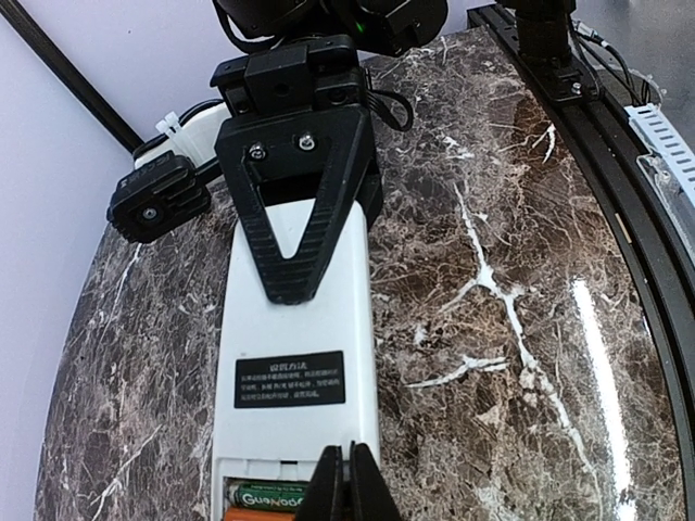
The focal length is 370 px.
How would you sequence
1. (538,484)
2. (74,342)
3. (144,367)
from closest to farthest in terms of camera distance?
(538,484) → (144,367) → (74,342)

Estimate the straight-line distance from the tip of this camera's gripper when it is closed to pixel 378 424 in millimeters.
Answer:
15

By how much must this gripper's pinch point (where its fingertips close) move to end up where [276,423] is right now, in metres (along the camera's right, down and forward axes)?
(-0.021, -0.005, 0.013)

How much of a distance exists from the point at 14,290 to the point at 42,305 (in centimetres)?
5.8

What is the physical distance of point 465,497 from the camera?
0.19m

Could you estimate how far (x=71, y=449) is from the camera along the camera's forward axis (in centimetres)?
34.8

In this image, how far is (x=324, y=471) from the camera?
0.08 meters

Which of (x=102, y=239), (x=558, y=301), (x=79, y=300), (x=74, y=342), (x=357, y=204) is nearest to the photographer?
(x=357, y=204)

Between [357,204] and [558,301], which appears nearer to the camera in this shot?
[357,204]

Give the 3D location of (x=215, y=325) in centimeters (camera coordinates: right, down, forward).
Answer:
(-12.2, 6.3, 35.4)

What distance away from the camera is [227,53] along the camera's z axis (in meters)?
0.58

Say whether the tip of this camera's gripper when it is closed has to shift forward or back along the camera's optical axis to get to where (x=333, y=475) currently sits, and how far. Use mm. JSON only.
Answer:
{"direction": "back", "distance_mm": 18}

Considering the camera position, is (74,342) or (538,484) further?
(74,342)

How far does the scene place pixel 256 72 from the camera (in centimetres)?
13.5

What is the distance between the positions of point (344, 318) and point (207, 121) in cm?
12.7

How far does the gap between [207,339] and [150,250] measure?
21.1cm

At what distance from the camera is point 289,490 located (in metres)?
0.10

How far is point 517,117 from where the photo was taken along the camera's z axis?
33.7 centimetres

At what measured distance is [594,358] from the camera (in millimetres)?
202

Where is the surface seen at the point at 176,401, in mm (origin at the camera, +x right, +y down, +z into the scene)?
(-158, 136, 323)

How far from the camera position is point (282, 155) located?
14.5 centimetres

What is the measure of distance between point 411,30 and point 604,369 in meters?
0.25

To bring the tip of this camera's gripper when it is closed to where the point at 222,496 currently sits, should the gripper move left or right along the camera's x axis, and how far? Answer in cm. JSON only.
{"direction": "left", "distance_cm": 3.9}

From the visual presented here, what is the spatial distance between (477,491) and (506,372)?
81mm

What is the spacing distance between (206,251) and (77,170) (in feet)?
1.39

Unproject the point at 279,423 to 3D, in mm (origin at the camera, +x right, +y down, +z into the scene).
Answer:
(-18, 49, 105)
